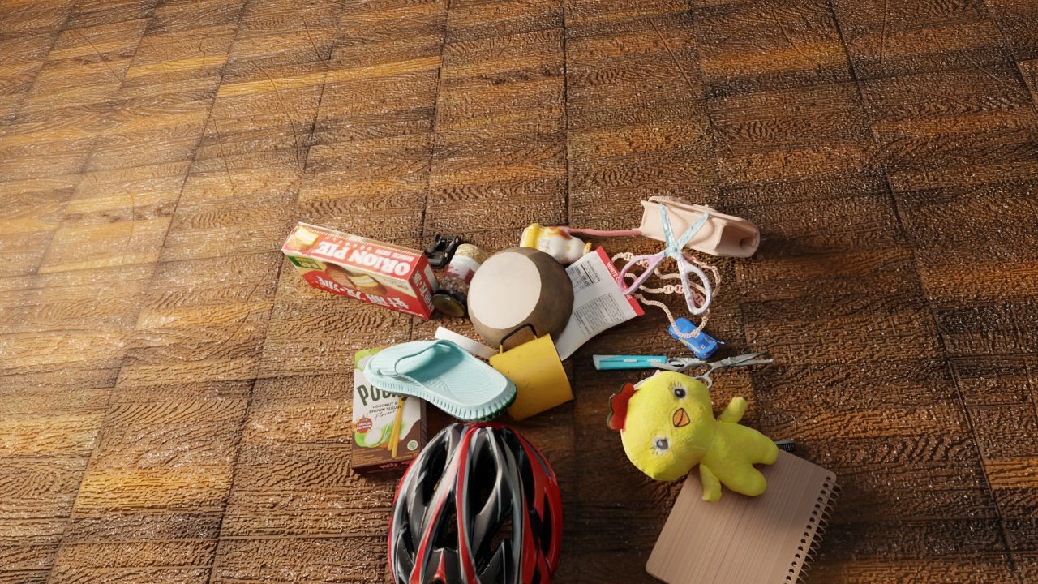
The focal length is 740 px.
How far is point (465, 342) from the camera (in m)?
1.07
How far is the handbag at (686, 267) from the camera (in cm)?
111.3
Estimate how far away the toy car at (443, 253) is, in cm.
121.0
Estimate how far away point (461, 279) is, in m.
1.14
